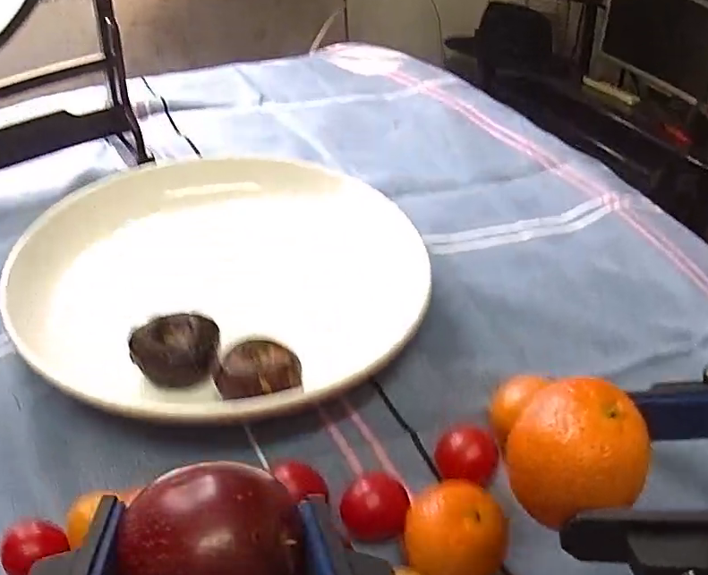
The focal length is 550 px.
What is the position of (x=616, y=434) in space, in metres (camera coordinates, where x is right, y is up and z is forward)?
(0.073, -0.035, 0.133)

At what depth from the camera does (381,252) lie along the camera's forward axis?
35.6 centimetres

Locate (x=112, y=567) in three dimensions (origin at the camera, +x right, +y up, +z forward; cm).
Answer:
(-4.2, -5.0, 8.3)

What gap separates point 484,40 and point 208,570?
4.626 feet

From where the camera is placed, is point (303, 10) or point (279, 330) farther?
point (303, 10)

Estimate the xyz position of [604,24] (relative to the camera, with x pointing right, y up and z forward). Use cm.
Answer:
(77.7, 77.8, 136.9)

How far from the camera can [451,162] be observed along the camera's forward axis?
518 millimetres

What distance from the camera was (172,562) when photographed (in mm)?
80

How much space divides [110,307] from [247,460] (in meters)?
0.135

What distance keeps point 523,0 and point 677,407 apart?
62.95 inches

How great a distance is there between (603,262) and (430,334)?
18.8 centimetres

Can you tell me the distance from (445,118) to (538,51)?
2.718ft

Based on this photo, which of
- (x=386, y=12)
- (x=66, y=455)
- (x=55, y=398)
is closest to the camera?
(x=66, y=455)

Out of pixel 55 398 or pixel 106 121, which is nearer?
pixel 55 398

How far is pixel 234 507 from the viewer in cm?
8.9

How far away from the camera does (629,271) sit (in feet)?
1.327

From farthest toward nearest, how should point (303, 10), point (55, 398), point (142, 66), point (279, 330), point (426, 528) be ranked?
1. point (303, 10)
2. point (142, 66)
3. point (279, 330)
4. point (55, 398)
5. point (426, 528)

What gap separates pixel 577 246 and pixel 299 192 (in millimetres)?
226

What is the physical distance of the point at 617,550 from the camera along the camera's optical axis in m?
0.122

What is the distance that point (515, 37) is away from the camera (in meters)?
1.215

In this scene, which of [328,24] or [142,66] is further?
[328,24]

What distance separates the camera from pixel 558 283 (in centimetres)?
38.1

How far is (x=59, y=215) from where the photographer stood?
0.337m
